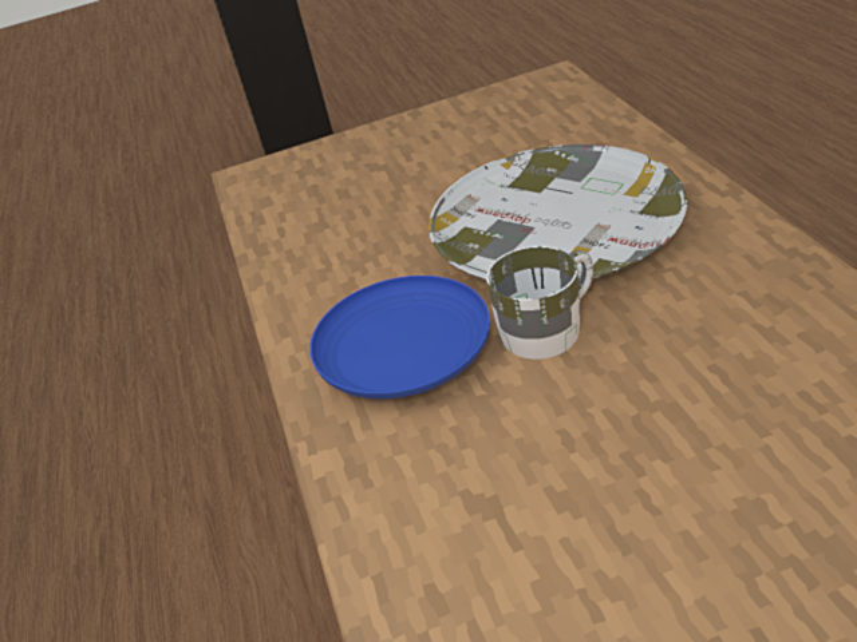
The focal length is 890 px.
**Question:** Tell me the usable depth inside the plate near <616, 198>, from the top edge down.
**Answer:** 0.5in

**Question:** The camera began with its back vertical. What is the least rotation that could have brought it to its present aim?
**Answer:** 38°

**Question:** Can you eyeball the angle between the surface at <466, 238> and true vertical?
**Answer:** 90°

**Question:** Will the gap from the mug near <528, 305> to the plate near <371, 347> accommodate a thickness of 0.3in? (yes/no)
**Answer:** no

